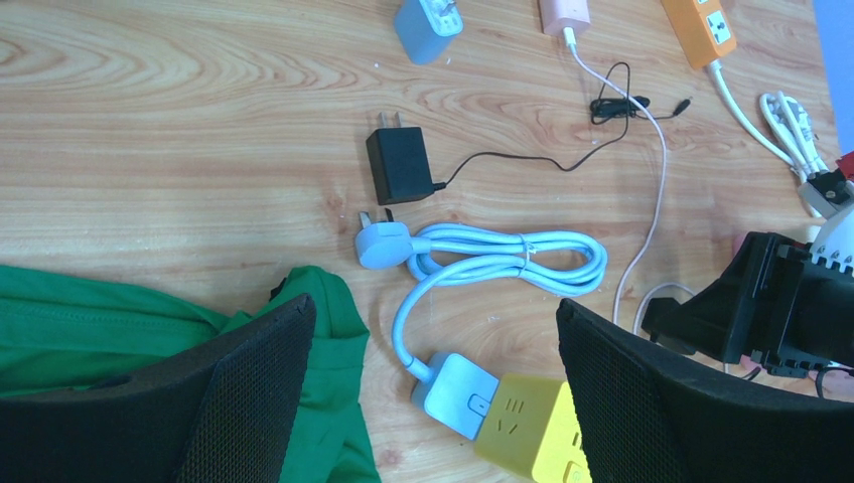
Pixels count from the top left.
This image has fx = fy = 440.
In the image, the sideways direction away from the plug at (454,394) for the gripper is left.
To place the black adapter at the green cloth at (87,329), the robot would have to move it horizontally to the left in the image.
Toward the black adapter, the green cloth at (87,329) must move in the image in this vertical direction: up.
Considering only the image's vertical axis, the way the plug lies from the black adapter is down.
